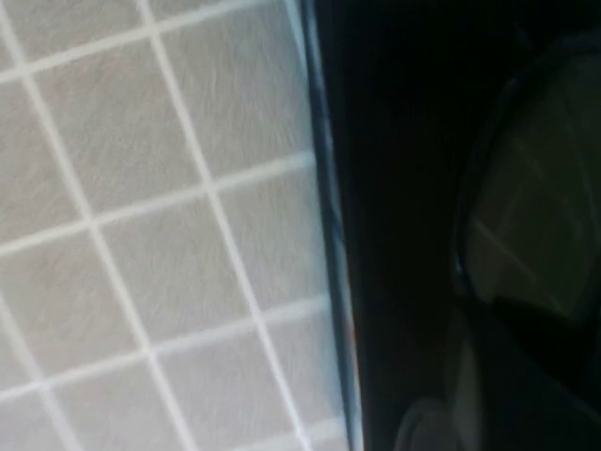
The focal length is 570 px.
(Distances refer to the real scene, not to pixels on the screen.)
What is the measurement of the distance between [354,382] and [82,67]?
131mm

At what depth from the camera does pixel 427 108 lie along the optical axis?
16.3 cm

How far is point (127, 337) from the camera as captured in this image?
0.625ft

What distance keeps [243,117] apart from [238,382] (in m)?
0.090

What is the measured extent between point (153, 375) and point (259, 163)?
82 millimetres

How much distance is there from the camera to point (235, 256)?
0.183m

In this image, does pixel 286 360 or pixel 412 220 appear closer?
pixel 412 220

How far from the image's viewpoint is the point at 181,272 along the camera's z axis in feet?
0.604

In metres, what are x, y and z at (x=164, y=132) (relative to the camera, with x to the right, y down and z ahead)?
(-0.040, -0.032, 0.171)

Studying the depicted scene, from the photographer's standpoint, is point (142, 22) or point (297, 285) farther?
point (297, 285)

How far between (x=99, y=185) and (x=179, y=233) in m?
0.028

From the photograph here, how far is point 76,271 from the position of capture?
18.4 centimetres

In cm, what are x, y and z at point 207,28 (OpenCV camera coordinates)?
(-2.6, -6.0, 16.4)

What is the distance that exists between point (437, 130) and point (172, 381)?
0.394 ft

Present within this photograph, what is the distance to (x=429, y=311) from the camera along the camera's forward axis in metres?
0.179

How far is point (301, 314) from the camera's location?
190mm

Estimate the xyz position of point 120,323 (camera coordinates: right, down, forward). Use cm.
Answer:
(-5.9, 2.8, 18.9)

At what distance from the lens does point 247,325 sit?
7.51 inches

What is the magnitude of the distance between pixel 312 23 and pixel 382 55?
2.3 centimetres

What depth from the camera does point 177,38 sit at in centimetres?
16.4

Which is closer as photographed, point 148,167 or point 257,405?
point 148,167
